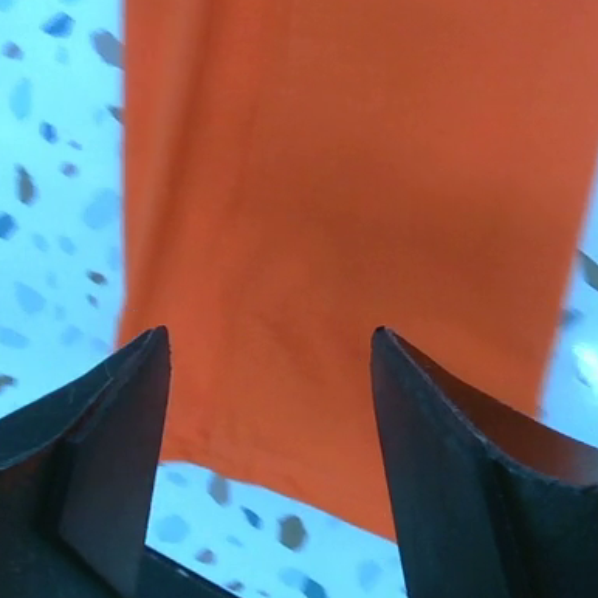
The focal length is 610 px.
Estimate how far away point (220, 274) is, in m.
0.274
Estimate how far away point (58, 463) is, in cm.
7.4
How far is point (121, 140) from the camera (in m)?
0.280
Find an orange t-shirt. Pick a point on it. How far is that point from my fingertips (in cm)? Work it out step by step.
Where the fingertips would meet: pixel (268, 344), depth ≈ 14.9 cm
Orange t-shirt: pixel (371, 82), depth ≈ 23.6 cm
Forward = object depth - fingertip depth = 23.6 - 14.9 = 8.7 cm
Right of the fingertips ≈ 3.9 cm
Down from the fingertips ≈ -9.1 cm
Distance = √(forward² + right² + down²) = √(8.7² + 3.9² + (-9.1)²) = 13.2 cm
